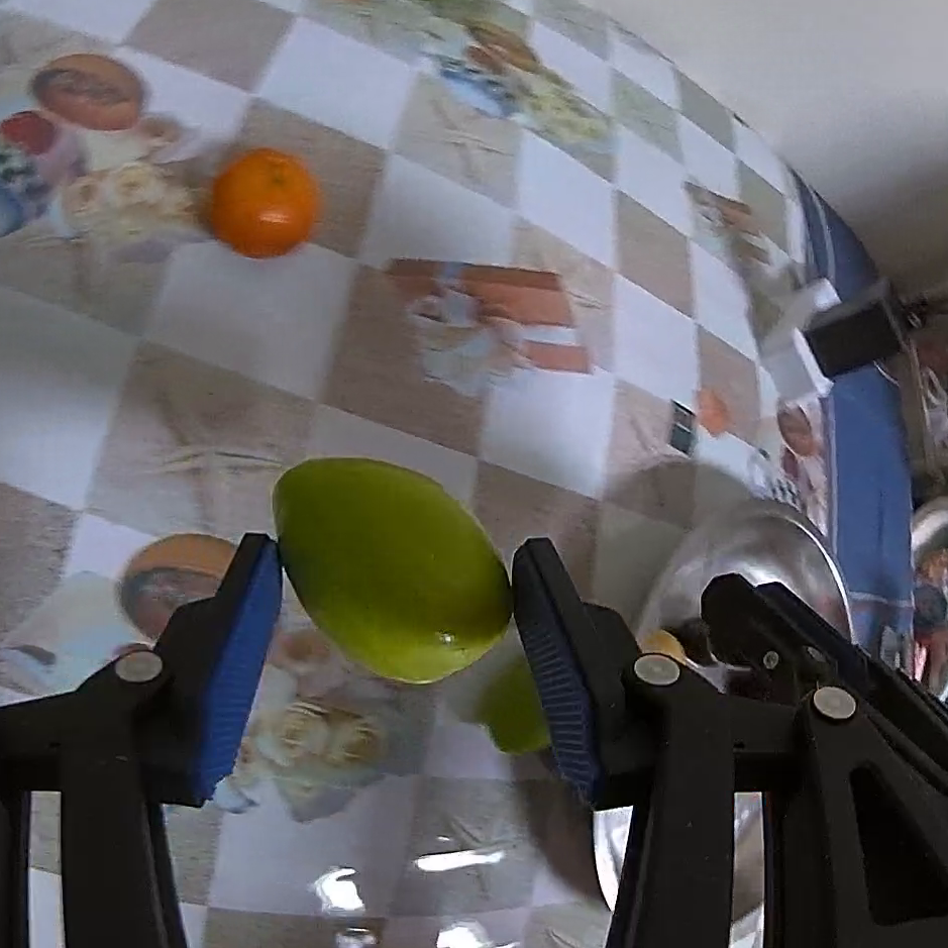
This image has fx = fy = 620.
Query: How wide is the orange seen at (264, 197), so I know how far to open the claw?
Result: 4 cm wide.
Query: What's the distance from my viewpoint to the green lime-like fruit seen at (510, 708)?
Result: I'd say 19 cm.
